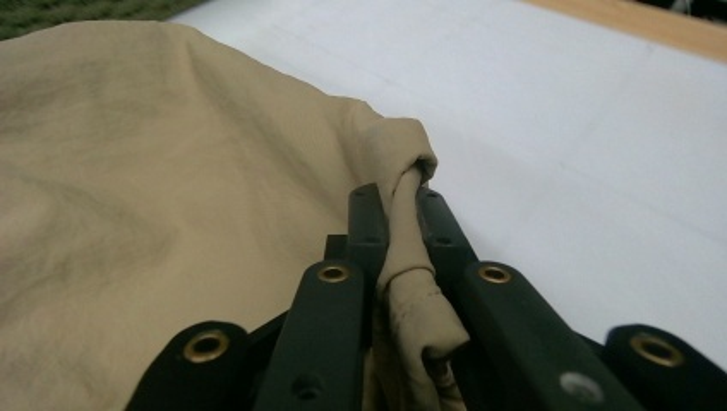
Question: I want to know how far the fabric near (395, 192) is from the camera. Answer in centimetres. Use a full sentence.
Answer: Looking through the camera, the fabric near (395, 192) is about 9.8 cm away.

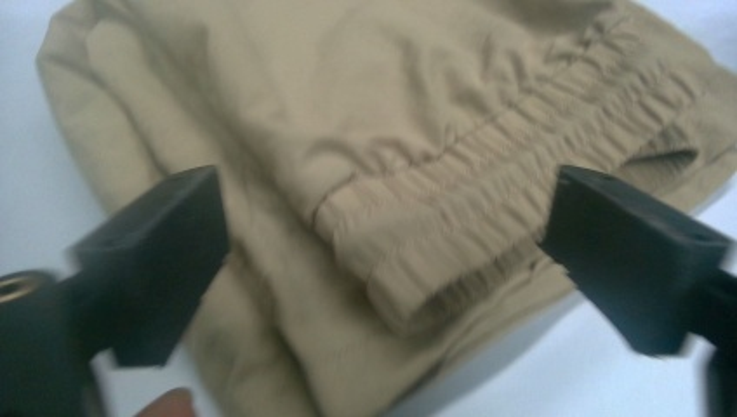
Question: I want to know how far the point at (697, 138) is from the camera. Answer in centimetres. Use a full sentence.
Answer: Looking through the camera, the point at (697, 138) is about 20.3 cm away.

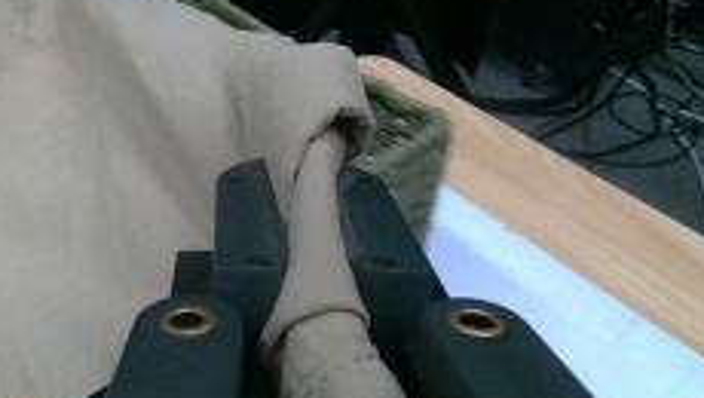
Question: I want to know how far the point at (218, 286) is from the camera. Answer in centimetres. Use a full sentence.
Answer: Looking through the camera, the point at (218, 286) is about 7.9 cm away.

